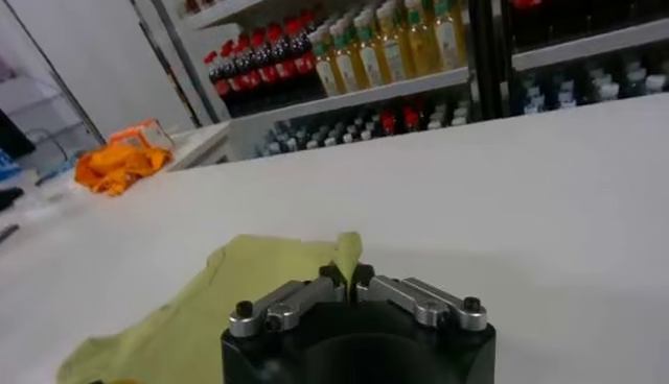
Of the point at <569, 335> and the point at <110, 202>, the one sitting further away is the point at <110, 202>.
Of the point at <473, 44> and the point at <245, 162>, the shallower in depth is the point at <245, 162>.
In this photo, of the point at <600, 226> and the point at <327, 168>, the more distant one is the point at <327, 168>.
